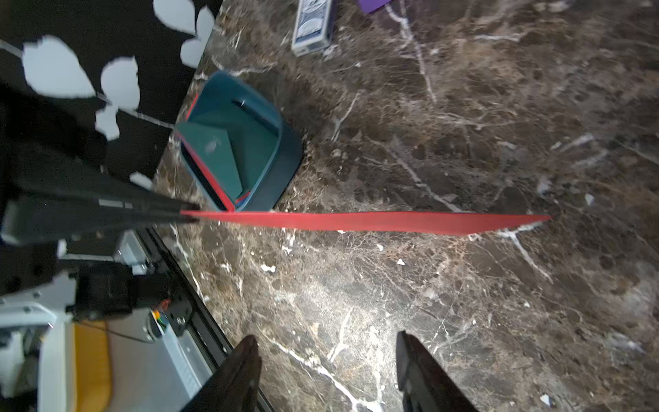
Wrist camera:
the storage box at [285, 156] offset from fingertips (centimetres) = left: 5.9; up: 1.0; forward: 25.1
